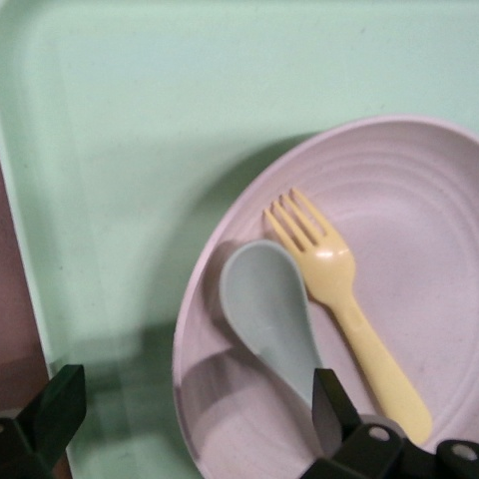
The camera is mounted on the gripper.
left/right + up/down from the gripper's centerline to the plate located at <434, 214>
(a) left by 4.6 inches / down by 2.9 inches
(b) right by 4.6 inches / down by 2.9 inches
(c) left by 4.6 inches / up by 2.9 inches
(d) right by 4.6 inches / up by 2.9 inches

(d) right by 4.6 inches / up by 2.9 inches

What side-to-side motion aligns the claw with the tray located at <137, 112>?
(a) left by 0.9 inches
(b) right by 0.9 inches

(a) left by 0.9 inches

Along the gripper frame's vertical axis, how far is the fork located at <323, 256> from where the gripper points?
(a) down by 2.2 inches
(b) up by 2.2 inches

(b) up by 2.2 inches

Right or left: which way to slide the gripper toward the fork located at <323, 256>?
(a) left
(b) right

(b) right

